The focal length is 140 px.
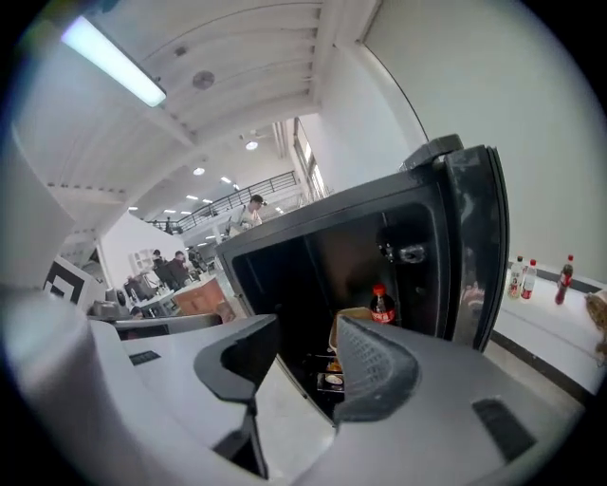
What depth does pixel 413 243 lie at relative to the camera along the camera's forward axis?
17.8cm

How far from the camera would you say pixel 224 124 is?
1.762 meters

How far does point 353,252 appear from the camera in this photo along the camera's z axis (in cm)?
50.3

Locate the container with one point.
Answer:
(334, 332)

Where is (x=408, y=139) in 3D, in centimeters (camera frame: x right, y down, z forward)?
(84.5, -86.8, 87.6)

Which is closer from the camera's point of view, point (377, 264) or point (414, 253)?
point (414, 253)

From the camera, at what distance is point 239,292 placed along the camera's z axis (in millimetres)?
289

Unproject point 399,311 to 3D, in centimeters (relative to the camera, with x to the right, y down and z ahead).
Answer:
(36.0, 25.9, 46.4)

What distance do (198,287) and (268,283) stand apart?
214.0cm

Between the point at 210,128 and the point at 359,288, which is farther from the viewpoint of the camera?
the point at 210,128

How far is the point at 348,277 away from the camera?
1.752 feet

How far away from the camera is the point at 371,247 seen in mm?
472

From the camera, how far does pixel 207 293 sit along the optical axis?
1877mm

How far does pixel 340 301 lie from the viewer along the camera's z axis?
0.574m

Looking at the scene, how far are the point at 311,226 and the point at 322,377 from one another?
1.724ft

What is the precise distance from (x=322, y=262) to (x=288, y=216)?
39.5cm

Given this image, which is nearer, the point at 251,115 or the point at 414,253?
the point at 414,253

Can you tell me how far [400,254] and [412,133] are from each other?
1358 mm
